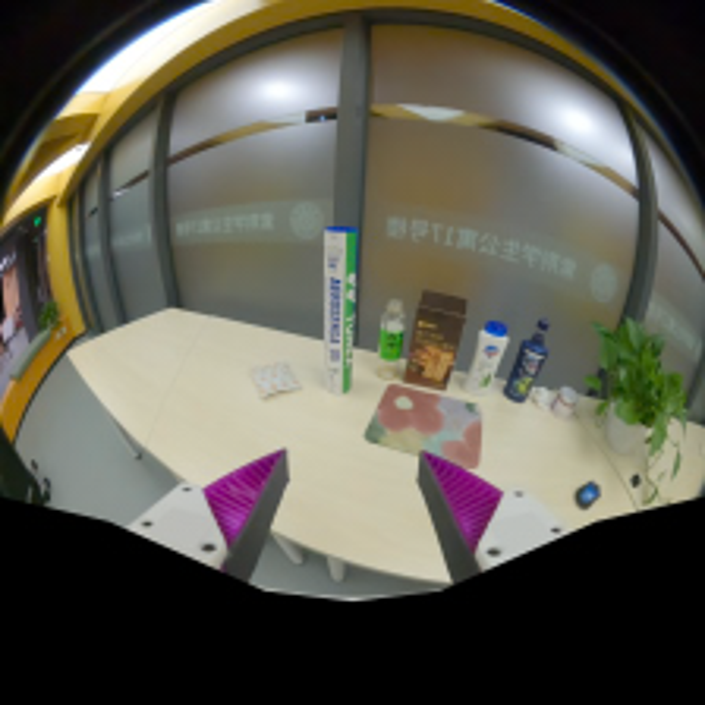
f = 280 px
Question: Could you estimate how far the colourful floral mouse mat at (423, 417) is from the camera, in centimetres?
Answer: About 61.4 centimetres.

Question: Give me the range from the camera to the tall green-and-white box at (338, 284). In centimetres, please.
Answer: About 52.7 centimetres.

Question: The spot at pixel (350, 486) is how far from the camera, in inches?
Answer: About 18.1 inches.

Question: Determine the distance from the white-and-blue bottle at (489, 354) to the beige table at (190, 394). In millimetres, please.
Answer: About 774 millimetres.

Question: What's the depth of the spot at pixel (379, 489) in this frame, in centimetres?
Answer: About 45.5 centimetres.

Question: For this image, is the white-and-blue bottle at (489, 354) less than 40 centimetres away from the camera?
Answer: No.

